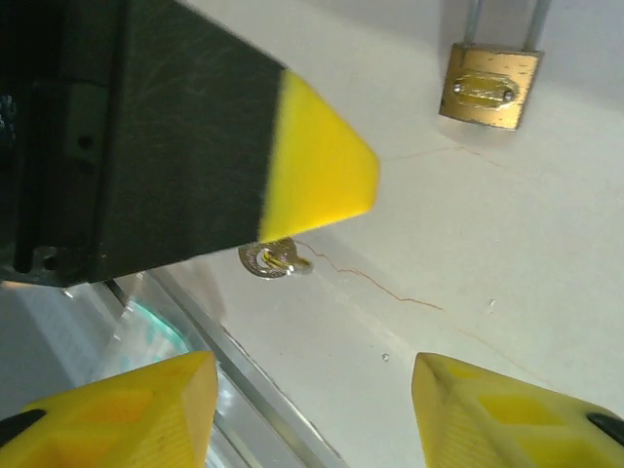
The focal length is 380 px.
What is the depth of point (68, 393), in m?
0.071
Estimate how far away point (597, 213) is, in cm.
13.2
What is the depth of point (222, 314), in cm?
21.5
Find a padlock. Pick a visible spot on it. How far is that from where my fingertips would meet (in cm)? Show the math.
Where the fingertips would meet: pixel (315, 371), depth ~ 9.4 cm
Padlock: pixel (488, 83), depth ~ 13.3 cm
Ahead = object depth - fingertip depth = 13.3 - 9.4 = 3.9 cm
Right of the fingertips ~ 6.1 cm
Down from the fingertips ~ -8.7 cm
Distance = sqrt(ahead**2 + right**2 + down**2) = sqrt(3.9**2 + 6.1**2 + (-8.7)**2) = 11.3 cm
